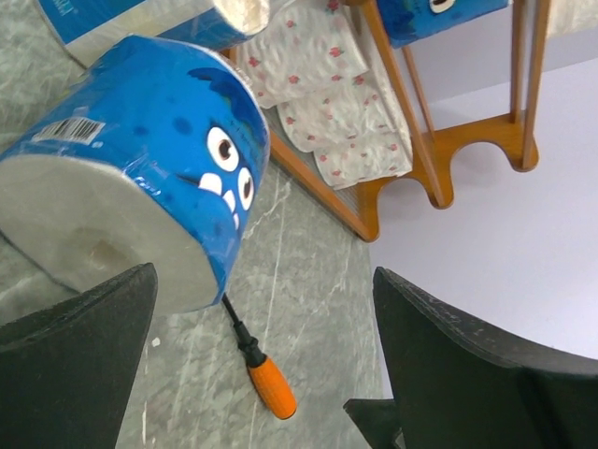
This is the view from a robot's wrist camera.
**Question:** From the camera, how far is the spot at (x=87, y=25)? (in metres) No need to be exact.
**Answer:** 0.22 metres.

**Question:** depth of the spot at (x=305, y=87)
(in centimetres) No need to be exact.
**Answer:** 39 centimetres.

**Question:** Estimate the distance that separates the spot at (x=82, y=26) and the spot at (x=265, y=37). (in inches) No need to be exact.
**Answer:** 7 inches.

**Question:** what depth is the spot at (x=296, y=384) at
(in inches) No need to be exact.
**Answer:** 17 inches.

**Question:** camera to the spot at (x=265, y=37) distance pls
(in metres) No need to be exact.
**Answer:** 0.36 metres.

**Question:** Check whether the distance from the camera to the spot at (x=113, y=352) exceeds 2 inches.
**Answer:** Yes.

